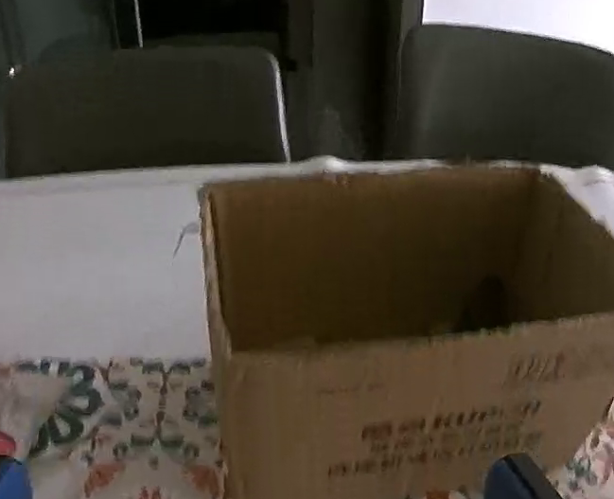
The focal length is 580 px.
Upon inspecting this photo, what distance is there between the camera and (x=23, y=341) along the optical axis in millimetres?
442

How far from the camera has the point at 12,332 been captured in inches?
17.71

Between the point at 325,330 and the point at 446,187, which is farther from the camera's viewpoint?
the point at 325,330

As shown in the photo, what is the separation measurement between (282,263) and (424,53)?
552 mm

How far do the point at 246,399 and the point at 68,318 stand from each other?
0.924 feet

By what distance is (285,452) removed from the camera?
278 mm

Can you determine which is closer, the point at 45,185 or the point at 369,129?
the point at 45,185

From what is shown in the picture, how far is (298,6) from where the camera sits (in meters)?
1.560

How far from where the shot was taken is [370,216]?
37.6 centimetres

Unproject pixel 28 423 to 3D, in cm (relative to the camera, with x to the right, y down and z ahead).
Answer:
(-18.6, 11.5, 34.7)

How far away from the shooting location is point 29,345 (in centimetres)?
44.0

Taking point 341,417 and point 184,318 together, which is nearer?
point 341,417

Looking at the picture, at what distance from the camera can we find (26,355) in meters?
0.429

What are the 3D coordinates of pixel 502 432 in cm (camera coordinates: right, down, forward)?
(11.1, 10.0, 30.2)

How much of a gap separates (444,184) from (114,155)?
465 mm

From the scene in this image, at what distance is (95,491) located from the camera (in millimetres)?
337

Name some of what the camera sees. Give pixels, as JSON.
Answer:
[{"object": "open cardboard box", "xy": [414, 336]}]

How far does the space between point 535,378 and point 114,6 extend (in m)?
1.443
